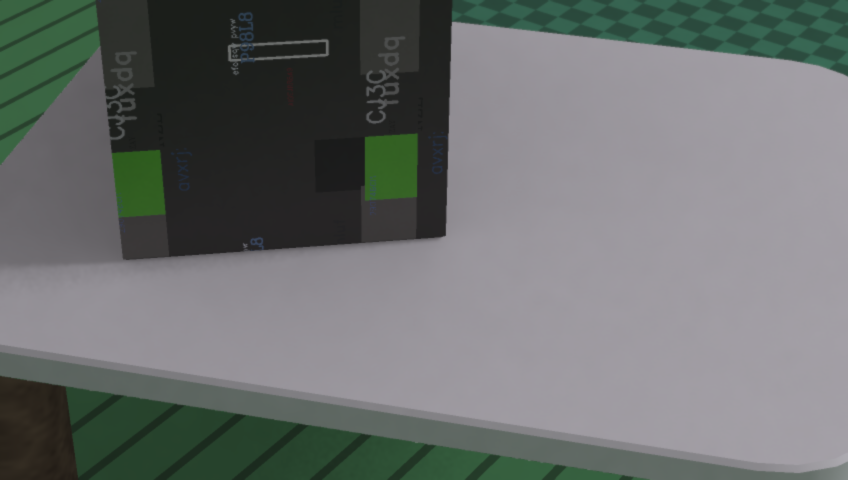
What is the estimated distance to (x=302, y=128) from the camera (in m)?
0.331

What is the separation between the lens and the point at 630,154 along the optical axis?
382 mm

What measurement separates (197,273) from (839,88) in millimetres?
171

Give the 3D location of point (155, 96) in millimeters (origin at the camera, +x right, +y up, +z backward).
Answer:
(-52, 28, -322)

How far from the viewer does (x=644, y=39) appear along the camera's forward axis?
261.0 cm

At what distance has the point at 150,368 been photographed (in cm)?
31.4

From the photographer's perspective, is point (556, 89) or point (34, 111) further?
point (34, 111)

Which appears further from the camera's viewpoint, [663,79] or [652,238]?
[663,79]

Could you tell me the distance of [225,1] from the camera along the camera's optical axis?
1.026ft

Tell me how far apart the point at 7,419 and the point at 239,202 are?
65mm

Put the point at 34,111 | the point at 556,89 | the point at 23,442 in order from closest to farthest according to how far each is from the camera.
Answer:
the point at 23,442, the point at 556,89, the point at 34,111

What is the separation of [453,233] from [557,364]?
0.049m

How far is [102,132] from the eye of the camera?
38.6cm

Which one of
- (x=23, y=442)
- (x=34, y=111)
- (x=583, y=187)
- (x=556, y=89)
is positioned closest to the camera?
(x=23, y=442)

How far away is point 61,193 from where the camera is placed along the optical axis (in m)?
0.364

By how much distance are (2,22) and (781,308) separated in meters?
0.351

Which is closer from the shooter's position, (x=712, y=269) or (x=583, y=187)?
(x=712, y=269)

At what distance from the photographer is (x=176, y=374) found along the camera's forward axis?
313mm

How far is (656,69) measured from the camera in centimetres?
41.6

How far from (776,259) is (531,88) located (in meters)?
0.087

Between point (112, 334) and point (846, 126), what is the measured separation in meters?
0.183

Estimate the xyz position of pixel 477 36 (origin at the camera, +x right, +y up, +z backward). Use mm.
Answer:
(14, 53, -430)

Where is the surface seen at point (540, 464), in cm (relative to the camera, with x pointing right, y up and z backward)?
(2.8, -5.4, -39.9)
